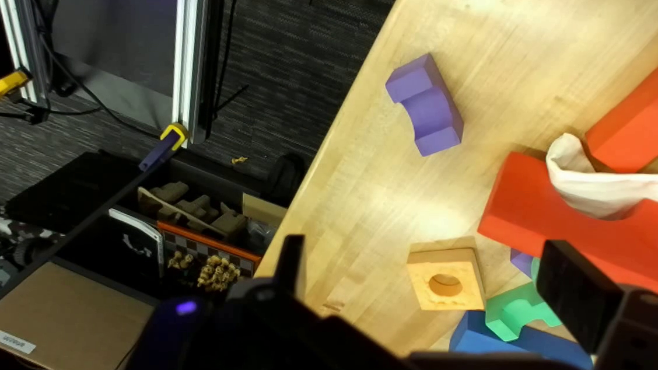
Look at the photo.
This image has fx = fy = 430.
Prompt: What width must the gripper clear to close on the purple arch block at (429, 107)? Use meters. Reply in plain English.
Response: The width across the purple arch block at (429, 107) works out to 0.040 meters.

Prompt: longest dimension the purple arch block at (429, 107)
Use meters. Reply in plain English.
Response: The object referred to as the purple arch block at (429, 107) is roughly 0.081 meters long.

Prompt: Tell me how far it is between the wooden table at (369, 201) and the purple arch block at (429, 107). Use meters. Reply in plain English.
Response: The wooden table and the purple arch block at (429, 107) sit about 0.144 meters from each other.

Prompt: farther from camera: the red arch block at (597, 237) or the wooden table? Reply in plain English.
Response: As for the red arch block at (597, 237) and the wooden table, the farther away is the wooden table.

